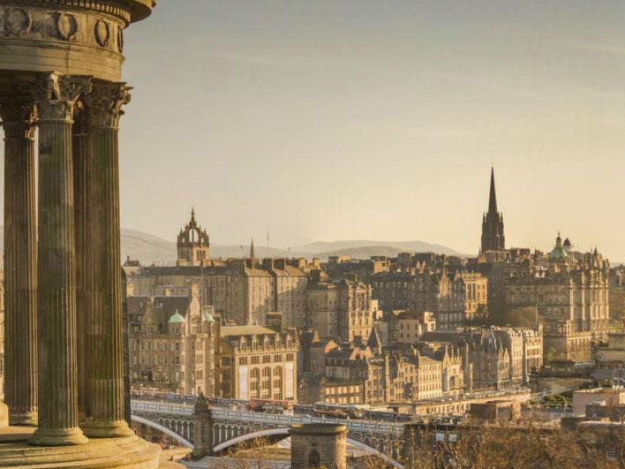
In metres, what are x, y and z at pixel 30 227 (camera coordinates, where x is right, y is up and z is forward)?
(-3.59, 0.07, 18.92)

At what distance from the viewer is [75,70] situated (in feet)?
56.6

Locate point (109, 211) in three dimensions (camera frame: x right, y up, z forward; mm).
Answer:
(-2461, 265, 17951)

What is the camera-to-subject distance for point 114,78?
58.6 feet

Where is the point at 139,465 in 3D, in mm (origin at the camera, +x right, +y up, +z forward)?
(-1991, -2647, 16729)

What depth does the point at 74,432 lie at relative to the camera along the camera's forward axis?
16532 mm

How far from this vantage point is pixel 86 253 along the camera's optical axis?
18.0m

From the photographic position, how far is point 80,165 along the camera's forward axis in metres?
18.4

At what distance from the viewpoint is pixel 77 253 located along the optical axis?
18134 mm

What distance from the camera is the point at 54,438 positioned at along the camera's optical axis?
16381mm

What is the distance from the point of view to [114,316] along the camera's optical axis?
1783 cm

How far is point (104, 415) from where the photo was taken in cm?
1741

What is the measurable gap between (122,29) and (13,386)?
4.91m
